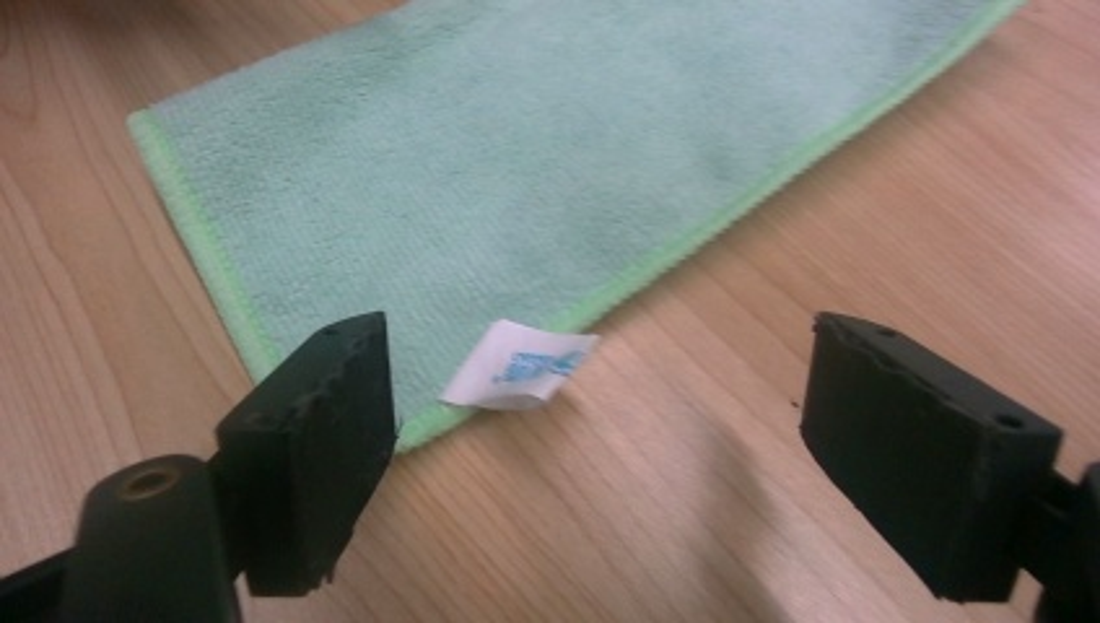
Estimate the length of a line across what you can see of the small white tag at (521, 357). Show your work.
True size: about 1.8 cm
Opposite edges: (512, 409), (527, 327)
Size in the image = sqrt((527 - 512)^2 + (409 - 327)^2) = 83 px
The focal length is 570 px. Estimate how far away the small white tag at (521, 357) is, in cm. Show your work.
Depth = focal length * true size / size in the image = 570 * 1.8 / 83 = 12.4 cm
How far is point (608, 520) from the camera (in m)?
0.12
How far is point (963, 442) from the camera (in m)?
0.07
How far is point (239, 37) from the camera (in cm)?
19.6
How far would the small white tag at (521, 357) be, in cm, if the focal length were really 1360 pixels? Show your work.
Depth = focal length * true size / size in the image = 1360 * 1.8 / 83 = 29.5 cm
